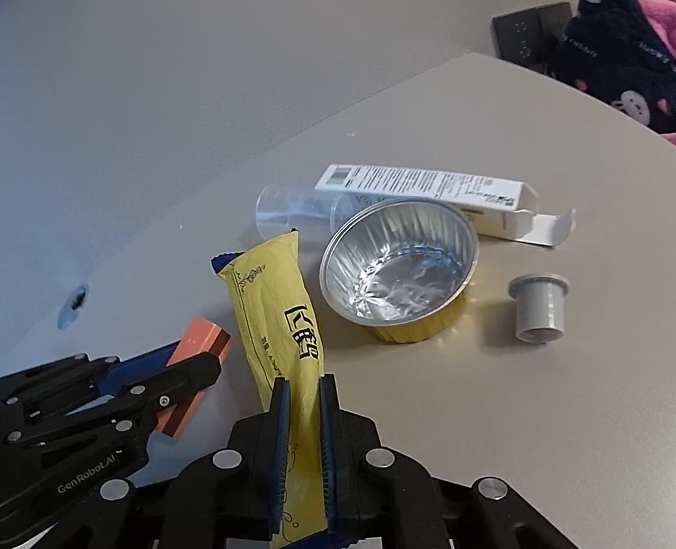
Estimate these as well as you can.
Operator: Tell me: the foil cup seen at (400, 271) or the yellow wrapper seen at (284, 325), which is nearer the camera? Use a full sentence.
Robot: Between the yellow wrapper seen at (284, 325) and the foil cup seen at (400, 271), the nearer to the camera turns out to be the yellow wrapper.
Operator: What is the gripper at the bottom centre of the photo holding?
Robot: It is holding a long yellow packet with dark writing on it.
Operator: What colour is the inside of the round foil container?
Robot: The inside of the foil container is silver.
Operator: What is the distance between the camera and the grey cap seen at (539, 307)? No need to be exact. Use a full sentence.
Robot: The distance from the camera to the grey cap seen at (539, 307) comes out to 14 cm.
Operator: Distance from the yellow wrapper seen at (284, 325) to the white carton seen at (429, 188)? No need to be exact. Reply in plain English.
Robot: Straight-line distance, the white carton seen at (429, 188) to the yellow wrapper seen at (284, 325): 13 cm.
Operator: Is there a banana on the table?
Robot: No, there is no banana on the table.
